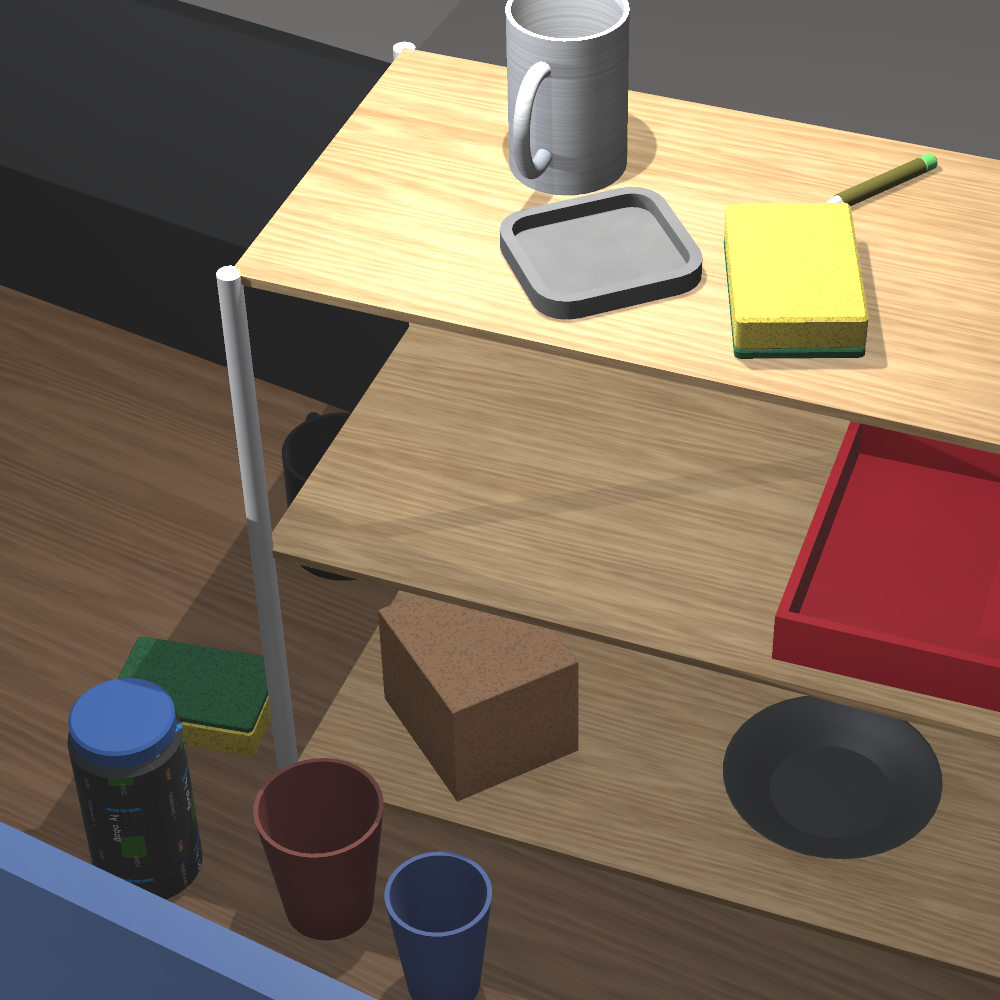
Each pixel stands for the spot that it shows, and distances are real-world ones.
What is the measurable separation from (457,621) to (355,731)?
118 mm

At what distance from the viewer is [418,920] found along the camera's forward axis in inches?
60.90

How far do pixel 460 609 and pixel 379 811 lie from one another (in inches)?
7.48

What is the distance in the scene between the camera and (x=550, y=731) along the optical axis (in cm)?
166.8

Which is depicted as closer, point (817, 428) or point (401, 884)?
point (401, 884)

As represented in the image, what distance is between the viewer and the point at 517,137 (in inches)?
54.52

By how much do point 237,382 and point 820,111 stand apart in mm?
2425

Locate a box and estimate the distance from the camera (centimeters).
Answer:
[478,691], 161.8 centimeters

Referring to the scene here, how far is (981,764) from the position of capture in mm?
1679

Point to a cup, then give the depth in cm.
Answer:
[440,907], 154.7 cm

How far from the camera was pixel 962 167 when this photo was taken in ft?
4.79

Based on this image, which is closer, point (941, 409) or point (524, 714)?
point (941, 409)

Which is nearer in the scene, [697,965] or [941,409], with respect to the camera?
[941,409]

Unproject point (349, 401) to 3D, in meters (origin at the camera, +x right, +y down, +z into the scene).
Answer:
(-0.147, -0.096, 2.373)

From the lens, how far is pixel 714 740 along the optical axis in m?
1.70

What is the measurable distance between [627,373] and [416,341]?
151 millimetres

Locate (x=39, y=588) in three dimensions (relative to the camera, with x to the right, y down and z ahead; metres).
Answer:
(-0.349, 0.067, 1.840)

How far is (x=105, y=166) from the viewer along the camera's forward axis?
7.705 ft

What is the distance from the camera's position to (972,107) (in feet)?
12.20
